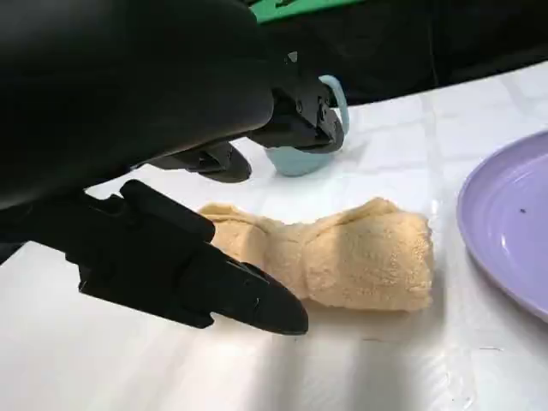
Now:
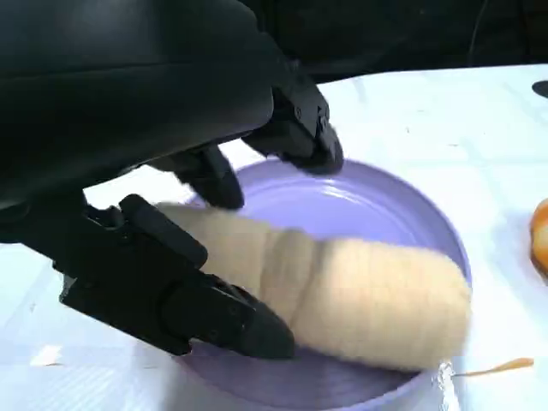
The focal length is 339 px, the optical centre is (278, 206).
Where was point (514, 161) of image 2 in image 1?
out of view
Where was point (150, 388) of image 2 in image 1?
[506, 371]
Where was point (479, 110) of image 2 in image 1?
out of view
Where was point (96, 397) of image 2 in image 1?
[439, 377]
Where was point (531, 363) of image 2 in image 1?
out of view
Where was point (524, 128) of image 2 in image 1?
out of view
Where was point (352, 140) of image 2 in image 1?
out of view
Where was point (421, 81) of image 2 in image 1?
out of view
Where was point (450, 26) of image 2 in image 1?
out of view
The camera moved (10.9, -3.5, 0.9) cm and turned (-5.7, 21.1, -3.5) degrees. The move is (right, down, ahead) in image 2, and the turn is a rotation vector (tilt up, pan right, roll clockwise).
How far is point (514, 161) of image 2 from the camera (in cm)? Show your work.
In image 1: out of view, so can't triangulate
Depth ≈ 29.7 cm
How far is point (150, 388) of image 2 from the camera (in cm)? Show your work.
In image 1: (506, 371)
Lens distortion: small
With the camera's turn undone = (506, 371) rotated by (5.7, -21.1, 3.5) degrees = (343, 319)
Parallax in x = 343 - 150 = 193 px
Pixels from centre = 343 - 278 = 65 px
Depth = (focal length · move right - pixels from centre · move ahead) / parallax = (339 · 10.9 - 65 · 0.9) / 193 = (3695.1 - 58.5) / 193 = 3636.6 / 193 = 18.8 cm
